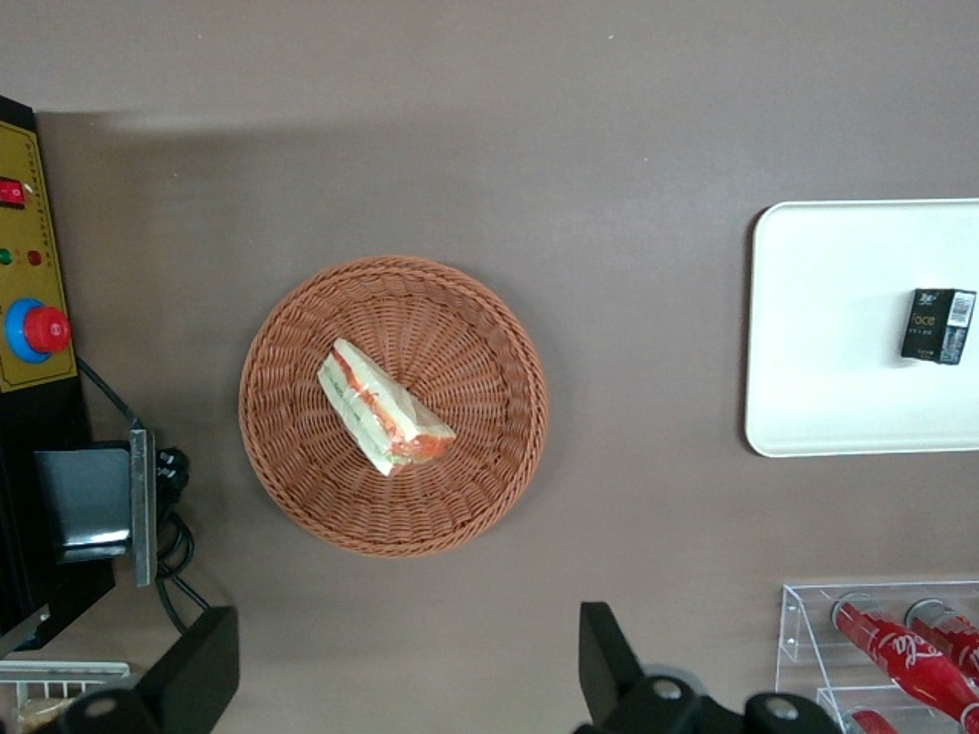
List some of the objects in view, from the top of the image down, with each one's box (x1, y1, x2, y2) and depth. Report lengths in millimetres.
yellow black control box: [0, 119, 76, 393]; 524 mm
white rectangular tray: [745, 199, 979, 457]; 614 mm
round brown wicker basket: [239, 257, 548, 557]; 599 mm
small black box: [901, 289, 976, 365]; 588 mm
wrapped sandwich: [318, 339, 456, 476]; 500 mm
clear plastic bin: [776, 581, 979, 734]; 680 mm
white plastic basket: [0, 661, 130, 722]; 650 mm

